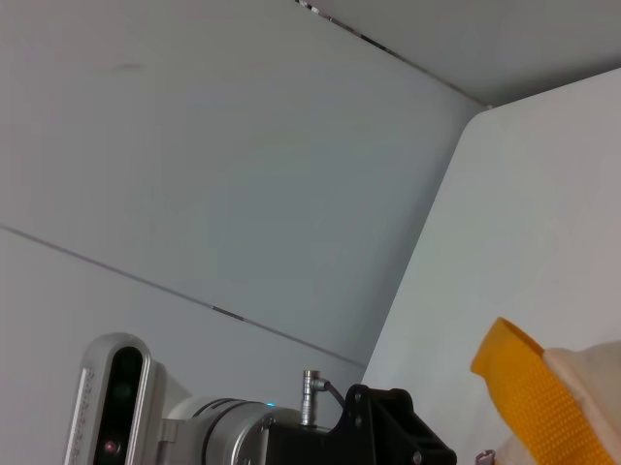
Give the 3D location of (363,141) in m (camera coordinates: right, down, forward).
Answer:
(0.063, -0.126, 0.804)

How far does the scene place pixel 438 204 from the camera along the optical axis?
0.773 m

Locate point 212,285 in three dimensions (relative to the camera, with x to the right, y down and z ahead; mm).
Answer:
(-140, 69, 790)

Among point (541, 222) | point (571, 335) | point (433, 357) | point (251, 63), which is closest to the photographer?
point (571, 335)

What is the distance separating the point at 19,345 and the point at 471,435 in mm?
549

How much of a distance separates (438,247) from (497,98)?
0.224 m

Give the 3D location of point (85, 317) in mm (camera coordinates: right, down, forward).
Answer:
(-294, 106, 753)

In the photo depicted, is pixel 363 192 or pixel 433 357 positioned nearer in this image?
pixel 433 357

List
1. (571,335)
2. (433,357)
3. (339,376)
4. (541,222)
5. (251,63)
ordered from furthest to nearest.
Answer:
(339,376) → (251,63) → (433,357) → (541,222) → (571,335)

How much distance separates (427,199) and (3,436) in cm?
63.0

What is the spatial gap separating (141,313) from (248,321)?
5.59 inches

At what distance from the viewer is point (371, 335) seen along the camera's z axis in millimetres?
846

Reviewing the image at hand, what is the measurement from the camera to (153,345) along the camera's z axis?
77.9 cm

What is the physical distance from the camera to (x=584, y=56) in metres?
0.586

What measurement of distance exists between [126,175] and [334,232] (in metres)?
0.282

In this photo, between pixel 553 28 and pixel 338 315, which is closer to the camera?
pixel 553 28

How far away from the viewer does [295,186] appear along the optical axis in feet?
2.602

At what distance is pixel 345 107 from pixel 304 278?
24.2cm

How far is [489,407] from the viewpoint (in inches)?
20.11

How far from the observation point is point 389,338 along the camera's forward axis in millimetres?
737

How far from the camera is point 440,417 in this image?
0.570 metres

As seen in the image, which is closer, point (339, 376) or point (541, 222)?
point (541, 222)

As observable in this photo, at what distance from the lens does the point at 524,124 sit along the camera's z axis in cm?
65.8
